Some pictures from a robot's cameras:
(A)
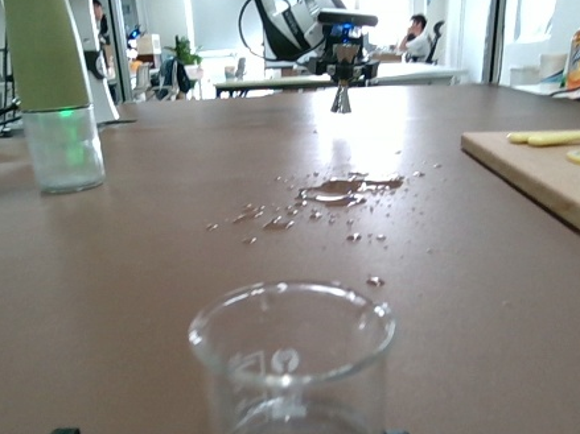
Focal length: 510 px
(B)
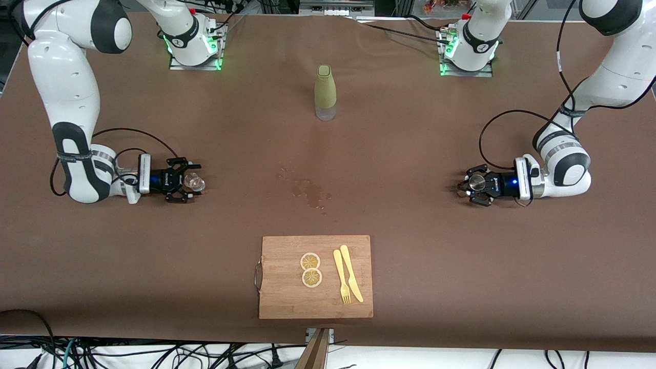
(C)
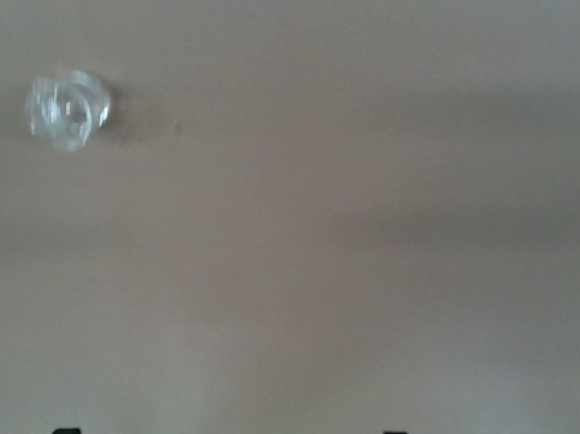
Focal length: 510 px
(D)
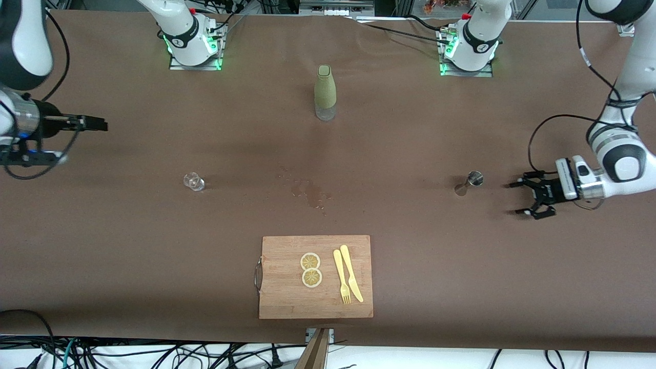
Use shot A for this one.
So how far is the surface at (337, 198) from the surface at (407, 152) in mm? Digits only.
224
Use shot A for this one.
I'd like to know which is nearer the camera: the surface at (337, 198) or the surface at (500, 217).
surface at (500, 217)
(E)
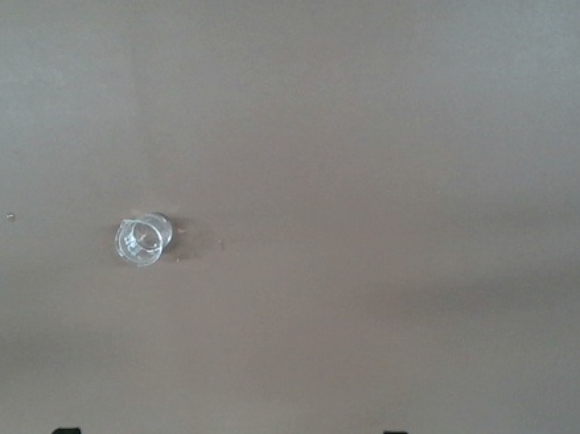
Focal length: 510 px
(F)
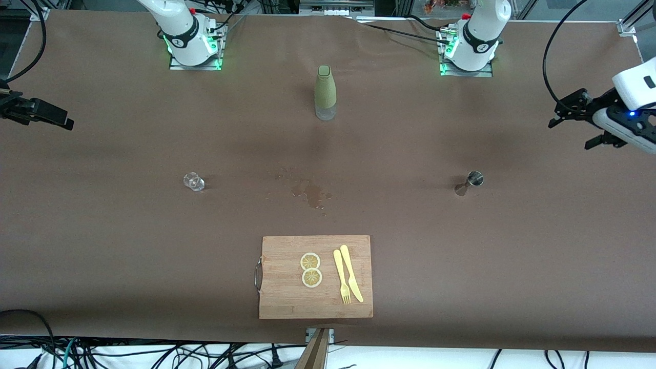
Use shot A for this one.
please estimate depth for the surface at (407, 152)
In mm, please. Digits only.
647
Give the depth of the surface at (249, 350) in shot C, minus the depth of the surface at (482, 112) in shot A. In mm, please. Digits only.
-430
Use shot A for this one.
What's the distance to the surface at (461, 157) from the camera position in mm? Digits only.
603
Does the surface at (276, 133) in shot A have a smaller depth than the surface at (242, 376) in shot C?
nope
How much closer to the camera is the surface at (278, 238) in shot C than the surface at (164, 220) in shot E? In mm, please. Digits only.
81
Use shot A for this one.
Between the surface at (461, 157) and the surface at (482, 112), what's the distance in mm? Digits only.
427
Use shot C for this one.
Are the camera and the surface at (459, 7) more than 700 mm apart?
nope
